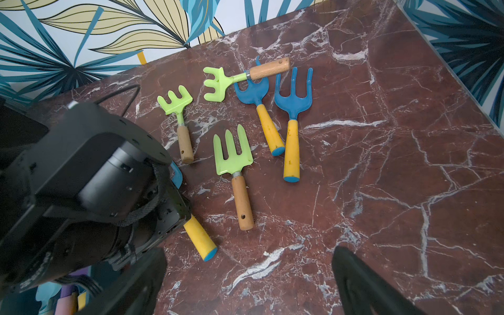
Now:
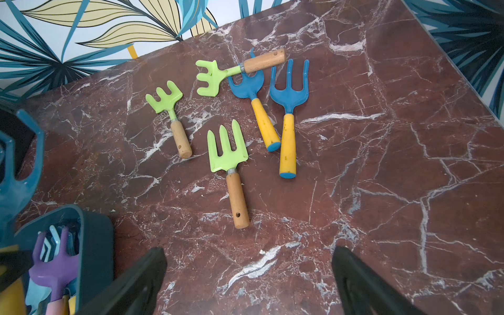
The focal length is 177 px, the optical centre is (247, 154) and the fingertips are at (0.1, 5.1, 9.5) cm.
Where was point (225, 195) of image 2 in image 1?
[231, 198]
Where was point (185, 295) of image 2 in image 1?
[190, 294]
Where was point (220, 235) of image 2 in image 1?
[225, 236]
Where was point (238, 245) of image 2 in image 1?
[242, 246]
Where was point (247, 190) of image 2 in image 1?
[252, 193]
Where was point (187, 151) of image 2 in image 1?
[188, 157]
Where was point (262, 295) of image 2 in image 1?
[265, 296]
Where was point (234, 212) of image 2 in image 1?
[239, 214]
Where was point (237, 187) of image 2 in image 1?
[242, 189]
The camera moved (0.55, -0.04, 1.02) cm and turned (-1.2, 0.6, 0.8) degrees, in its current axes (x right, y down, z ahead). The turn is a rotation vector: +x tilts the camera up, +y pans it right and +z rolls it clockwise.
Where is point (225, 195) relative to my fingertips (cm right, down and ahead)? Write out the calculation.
In image 1: (231, 198)
Lens distortion: small
With the camera's turn undone = (231, 198) rotated by (1.2, -0.6, -0.8) degrees = (230, 194)
Shift in x = 230 - 225 = 5 px, too small to triangulate
Depth by eye ≈ 30.5 cm
Right of the camera ≈ -3.7 cm
Down from the camera ≈ 6.6 cm
From the fingertips = (right, down, depth) - fingertips = (-3.7, 6.6, 30.5) - (0.1, 5.1, 9.5) = (-3.8, 1.5, 21.0) cm
Between the fingers? no
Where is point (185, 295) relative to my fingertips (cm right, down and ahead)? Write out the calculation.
In image 1: (190, 294)
Lens distortion: small
With the camera's turn undone = (190, 294) rotated by (1.2, -0.6, -0.8) degrees = (191, 289)
Shift in x = 191 - 185 = 6 px, too small to triangulate
Depth by eye ≈ 26.5 cm
Right of the camera ≈ -9.3 cm
Down from the camera ≈ 19.6 cm
From the fingertips = (right, down, depth) - fingertips = (-9.3, 19.6, 26.5) - (0.1, 5.1, 9.5) = (-9.4, 14.5, 17.0) cm
Between the fingers? no
